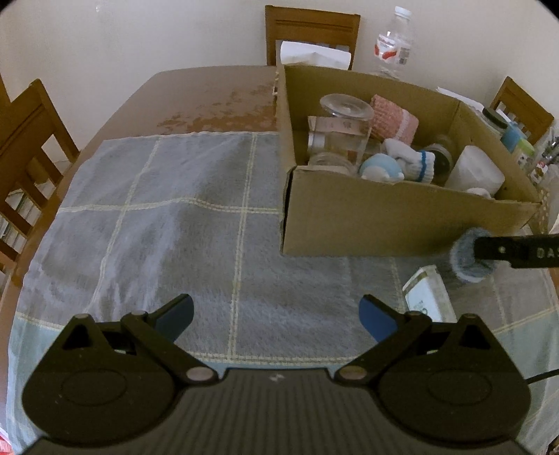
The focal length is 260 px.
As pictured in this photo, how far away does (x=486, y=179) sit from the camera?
0.733 ft

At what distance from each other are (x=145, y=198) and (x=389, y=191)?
10.00 inches

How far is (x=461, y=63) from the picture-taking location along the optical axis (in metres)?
0.83

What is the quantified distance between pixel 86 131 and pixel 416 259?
1.72m

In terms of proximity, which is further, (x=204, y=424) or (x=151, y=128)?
(x=151, y=128)

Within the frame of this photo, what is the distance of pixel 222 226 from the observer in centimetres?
25.8

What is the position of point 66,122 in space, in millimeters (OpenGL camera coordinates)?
(-1270, 682, -1075)

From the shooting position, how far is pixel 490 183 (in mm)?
222

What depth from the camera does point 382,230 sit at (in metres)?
0.20

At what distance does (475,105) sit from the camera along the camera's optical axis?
835 mm

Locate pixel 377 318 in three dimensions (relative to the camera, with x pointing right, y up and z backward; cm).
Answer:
(4.8, -4.0, -11.3)

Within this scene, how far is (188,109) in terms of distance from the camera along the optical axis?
1.336 ft

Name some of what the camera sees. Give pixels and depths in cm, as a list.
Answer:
- desk (210,94): 44.4 cm
- checked cloth (157,227): 24.6 cm
- small white carton (428,296): 18.1 cm

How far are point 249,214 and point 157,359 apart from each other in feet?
0.70

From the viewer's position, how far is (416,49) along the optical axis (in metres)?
0.84

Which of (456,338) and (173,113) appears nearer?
(456,338)

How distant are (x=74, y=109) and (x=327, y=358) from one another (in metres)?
1.68

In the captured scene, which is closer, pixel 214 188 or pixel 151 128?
pixel 214 188
